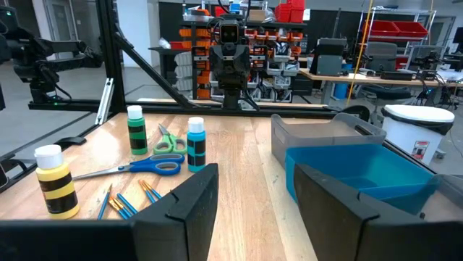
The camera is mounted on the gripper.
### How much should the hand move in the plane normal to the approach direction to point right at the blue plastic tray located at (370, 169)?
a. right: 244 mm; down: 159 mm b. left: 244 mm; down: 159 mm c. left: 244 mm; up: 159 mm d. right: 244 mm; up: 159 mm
a. right: 244 mm; down: 159 mm

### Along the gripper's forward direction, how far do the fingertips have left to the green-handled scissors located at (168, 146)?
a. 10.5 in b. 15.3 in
b. 15.3 in

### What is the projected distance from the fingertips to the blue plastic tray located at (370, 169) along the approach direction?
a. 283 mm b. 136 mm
a. 283 mm

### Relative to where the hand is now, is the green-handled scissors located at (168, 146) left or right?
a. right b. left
b. left

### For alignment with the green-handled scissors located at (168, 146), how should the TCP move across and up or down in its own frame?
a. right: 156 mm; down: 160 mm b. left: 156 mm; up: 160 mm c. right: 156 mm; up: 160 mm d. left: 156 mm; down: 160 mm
d. left: 156 mm; down: 160 mm

